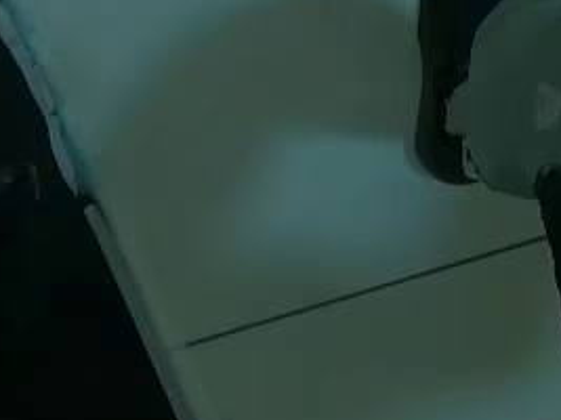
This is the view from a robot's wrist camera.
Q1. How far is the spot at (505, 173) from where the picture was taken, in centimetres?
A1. 27.6

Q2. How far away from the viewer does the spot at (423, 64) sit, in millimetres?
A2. 578

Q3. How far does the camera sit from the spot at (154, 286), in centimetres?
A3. 65.3

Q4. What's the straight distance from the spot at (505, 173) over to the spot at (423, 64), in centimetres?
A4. 31.6

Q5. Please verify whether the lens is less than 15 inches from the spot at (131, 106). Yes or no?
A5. no

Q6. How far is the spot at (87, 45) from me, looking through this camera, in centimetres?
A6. 59.2

